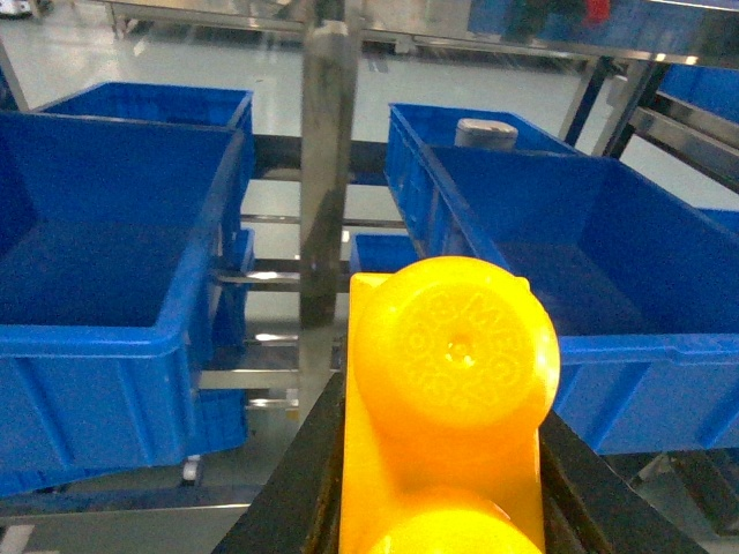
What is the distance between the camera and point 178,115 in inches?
42.20

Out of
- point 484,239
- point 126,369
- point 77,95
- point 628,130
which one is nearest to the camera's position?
point 126,369

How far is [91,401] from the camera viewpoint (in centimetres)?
35.0

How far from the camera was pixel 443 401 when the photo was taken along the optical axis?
0.214 ft

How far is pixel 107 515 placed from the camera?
78.5 cm

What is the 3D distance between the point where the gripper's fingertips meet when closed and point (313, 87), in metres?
0.276

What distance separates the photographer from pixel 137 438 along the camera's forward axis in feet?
1.223

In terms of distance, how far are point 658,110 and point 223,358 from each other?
112.0 centimetres

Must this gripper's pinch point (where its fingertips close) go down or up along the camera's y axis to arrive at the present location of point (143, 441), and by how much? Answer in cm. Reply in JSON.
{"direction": "down", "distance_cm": 10.6}

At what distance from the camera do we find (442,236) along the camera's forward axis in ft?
2.198

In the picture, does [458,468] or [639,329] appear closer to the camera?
[458,468]

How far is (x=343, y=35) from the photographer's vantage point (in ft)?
0.972

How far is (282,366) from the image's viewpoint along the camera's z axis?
1.806ft

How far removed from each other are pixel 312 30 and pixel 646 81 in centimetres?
104.9

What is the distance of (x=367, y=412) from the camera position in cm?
7.2

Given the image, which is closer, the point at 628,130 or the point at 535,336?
the point at 535,336

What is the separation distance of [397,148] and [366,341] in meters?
0.992

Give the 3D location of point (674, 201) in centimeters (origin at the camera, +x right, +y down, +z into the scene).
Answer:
(42.6, -12.1, 65.8)

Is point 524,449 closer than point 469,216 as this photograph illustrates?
Yes

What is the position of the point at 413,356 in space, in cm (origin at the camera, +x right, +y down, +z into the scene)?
(0.5, 1.0, 6.5)

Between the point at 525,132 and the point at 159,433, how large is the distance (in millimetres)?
982

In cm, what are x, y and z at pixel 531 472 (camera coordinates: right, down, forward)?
(2.3, 2.8, 6.9)

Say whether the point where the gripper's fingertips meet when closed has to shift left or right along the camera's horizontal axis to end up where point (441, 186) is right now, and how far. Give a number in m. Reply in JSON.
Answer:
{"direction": "right", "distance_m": 0.076}

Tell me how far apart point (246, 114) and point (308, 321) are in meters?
0.621

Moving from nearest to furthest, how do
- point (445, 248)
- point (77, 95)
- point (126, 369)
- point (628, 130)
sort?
point (126, 369)
point (445, 248)
point (77, 95)
point (628, 130)

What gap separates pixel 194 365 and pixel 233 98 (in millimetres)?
817

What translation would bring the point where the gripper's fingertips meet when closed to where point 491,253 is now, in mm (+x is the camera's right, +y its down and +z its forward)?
(105, -55, 365)
